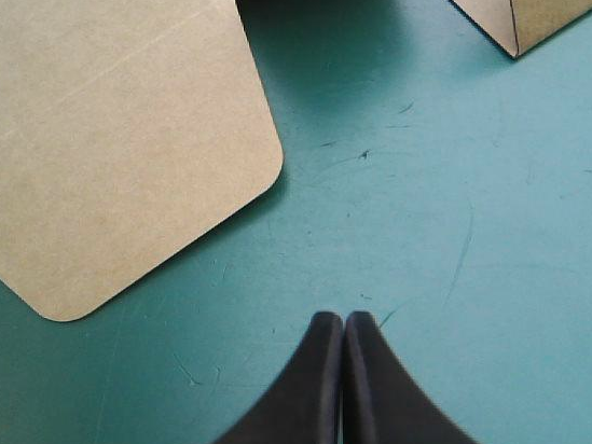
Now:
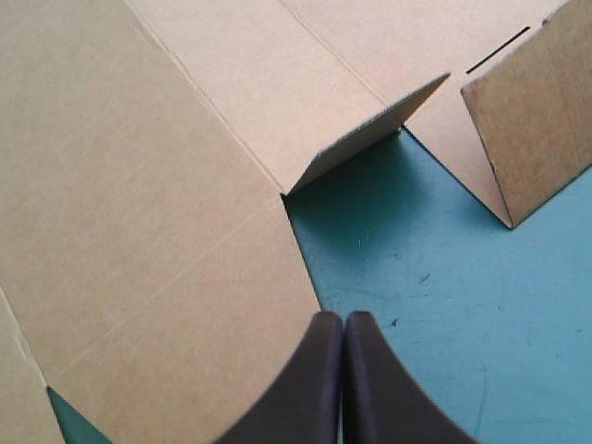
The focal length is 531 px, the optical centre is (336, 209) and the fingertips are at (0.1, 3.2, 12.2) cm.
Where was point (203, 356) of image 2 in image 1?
[117, 172]
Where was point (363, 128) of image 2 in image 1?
out of view
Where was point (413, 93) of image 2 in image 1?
out of view
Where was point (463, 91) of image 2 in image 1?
out of view
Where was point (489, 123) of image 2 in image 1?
out of view
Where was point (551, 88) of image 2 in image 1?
out of view
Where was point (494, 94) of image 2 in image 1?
out of view
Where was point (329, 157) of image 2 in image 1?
out of view
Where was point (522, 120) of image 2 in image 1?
out of view
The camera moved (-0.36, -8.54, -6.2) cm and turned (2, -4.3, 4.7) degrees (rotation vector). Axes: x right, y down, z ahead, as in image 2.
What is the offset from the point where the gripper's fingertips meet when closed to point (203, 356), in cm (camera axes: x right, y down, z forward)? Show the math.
In image 1: (117, 172)
Lens distortion: small
With the camera's turn undone = (117, 172) rotated by (-2, 4.3, -4.7) degrees = (161, 207)
Shift in y = 207 - 356 = -149 px
Pixels from centre = 207 - 209 = -2 px
Depth = (focal length * move down - pixels from centre * move ahead) / shift = (531 * (-8.54) - (-2) * (-6.2)) / (-149) = (-4534.74 - 12.4) / (-149) = -4547.14 / (-149) = 30.5 cm
Right of the camera = (x - centre x) * depth / focal length = (203 - 336) * 30.5 / 531 = -7.6 cm
Down from the camera = (y - centre y) * depth / focal length = (356 - 209) * 30.5 / 531 = 8.4 cm
Offset = (right, down, depth) - fingertips = (-7.6, 8.4, 30.5) - (0.1, 3.2, 12.2) = (-7.7, 5.2, 18.3) cm
Between the fingers? no
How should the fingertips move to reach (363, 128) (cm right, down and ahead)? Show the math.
In image 1: out of view, so can't triangulate
Estimated depth ~ 28.8 cm
Right of the camera = (x - centre x) * depth / focal length = (363 - 336) * 28.8 / 531 = 1.5 cm
Down from the camera = (y - centre y) * depth / focal length = (128 - 209) * 28.8 / 531 = -4.4 cm
Offset = (right, down, depth) - fingertips = (1.5, -4.4, 28.8) - (0.1, 3.2, 12.2) = (1.4, -7.6, 16.6) cm
Between the fingers? no
